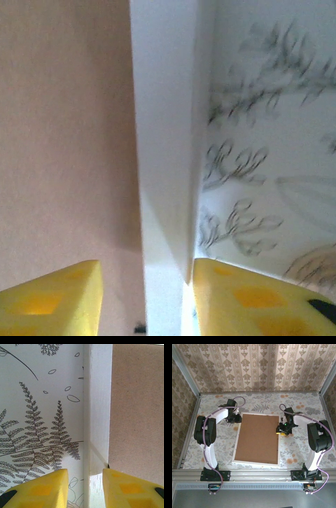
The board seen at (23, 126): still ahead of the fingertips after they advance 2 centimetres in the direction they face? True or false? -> true
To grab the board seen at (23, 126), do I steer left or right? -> left
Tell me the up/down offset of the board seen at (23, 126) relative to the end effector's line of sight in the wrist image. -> up: 4 centimetres
